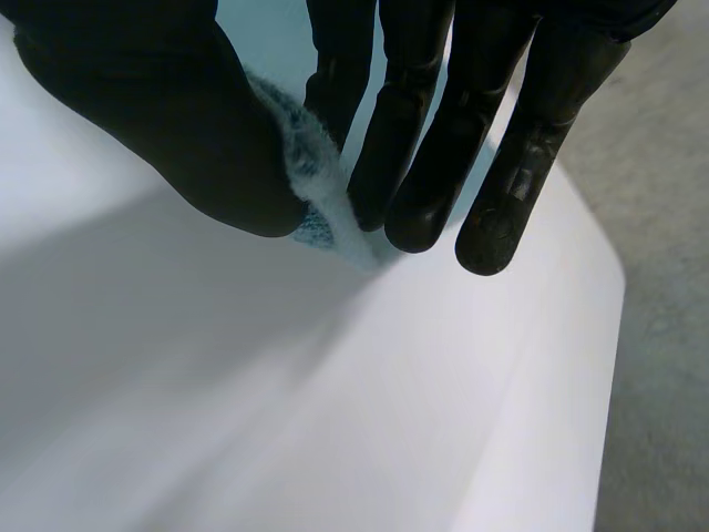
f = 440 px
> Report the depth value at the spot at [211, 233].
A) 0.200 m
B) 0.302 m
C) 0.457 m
A)
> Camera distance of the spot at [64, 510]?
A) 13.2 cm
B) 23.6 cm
A)
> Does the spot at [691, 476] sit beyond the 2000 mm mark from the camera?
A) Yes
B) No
B)
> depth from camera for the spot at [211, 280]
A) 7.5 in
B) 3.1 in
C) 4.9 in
A)
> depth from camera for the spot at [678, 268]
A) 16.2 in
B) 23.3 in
B)
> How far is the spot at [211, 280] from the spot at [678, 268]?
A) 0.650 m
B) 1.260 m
A)
